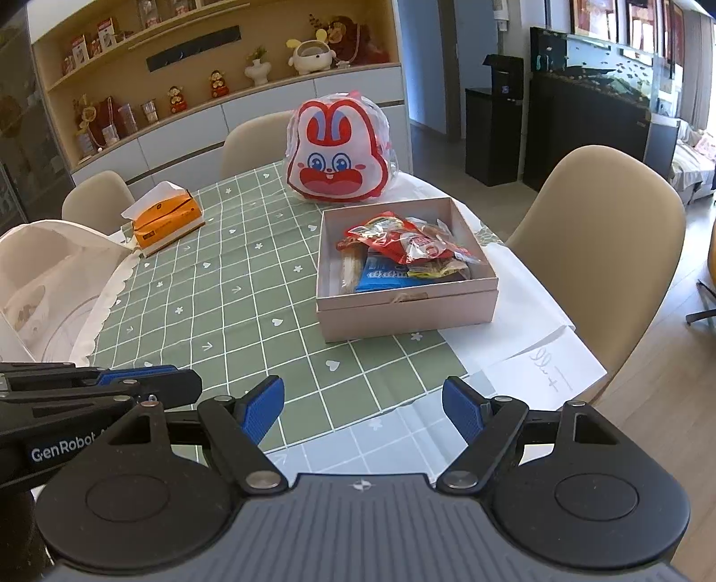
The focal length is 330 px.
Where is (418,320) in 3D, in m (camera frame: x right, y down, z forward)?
(0.063, 0.020, 0.371)

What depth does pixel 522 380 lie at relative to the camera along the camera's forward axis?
31.9cm

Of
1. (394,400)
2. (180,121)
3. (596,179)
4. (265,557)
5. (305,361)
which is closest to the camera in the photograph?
(265,557)

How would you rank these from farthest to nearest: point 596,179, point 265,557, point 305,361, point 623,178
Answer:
point 596,179
point 623,178
point 305,361
point 265,557

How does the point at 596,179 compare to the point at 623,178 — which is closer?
the point at 623,178

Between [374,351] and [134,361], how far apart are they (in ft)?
1.15

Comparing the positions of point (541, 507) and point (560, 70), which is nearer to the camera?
point (541, 507)

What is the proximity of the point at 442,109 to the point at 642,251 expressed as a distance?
305.0 centimetres

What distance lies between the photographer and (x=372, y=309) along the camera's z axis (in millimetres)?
357

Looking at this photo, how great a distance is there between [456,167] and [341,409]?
2700 mm

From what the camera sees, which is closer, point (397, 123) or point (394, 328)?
point (394, 328)

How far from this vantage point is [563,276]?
66.6 cm

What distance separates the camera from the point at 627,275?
497 mm

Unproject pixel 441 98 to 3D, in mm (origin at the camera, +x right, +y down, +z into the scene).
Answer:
(788, -2027, 2811)

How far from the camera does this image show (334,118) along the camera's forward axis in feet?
1.73

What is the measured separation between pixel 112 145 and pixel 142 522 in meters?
1.77

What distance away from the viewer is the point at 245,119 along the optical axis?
1265mm

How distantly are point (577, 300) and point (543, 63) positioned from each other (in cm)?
196.6

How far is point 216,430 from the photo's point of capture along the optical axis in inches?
2.79

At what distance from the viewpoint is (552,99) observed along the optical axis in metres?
1.63

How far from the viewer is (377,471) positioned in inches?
10.82

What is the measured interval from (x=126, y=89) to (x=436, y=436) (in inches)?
76.32

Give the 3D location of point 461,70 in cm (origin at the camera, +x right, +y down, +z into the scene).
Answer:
(94.4, -220.0, 251.4)
